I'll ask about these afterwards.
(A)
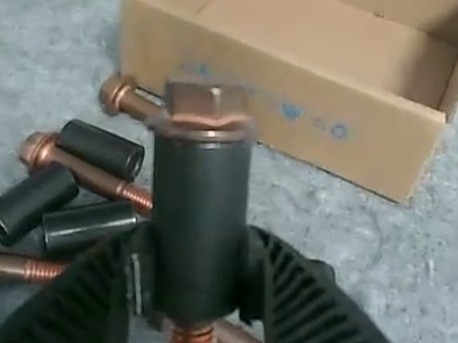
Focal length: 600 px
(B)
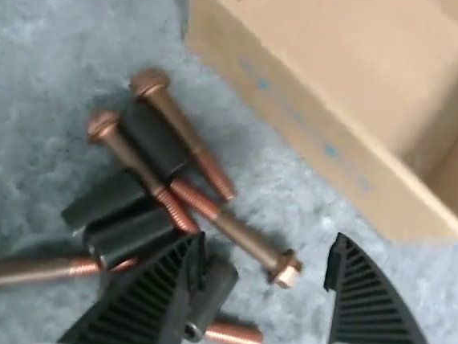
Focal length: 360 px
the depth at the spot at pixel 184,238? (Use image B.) 11.8 centimetres
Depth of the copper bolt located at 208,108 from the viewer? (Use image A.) 10.1 centimetres
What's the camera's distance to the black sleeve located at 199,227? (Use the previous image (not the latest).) 11.1 centimetres
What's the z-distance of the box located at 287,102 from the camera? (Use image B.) 16.0 centimetres
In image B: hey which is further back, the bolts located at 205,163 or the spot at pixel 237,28 the bolts located at 205,163
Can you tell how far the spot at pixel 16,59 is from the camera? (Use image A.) 30.2 centimetres
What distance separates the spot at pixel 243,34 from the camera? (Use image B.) 14.7 centimetres
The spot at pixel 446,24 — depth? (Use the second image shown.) 22.8 centimetres
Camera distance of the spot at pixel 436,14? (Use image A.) 34.9 centimetres
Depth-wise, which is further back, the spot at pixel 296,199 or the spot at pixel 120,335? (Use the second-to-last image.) the spot at pixel 296,199
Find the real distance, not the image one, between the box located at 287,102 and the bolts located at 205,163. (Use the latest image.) 4.7 centimetres
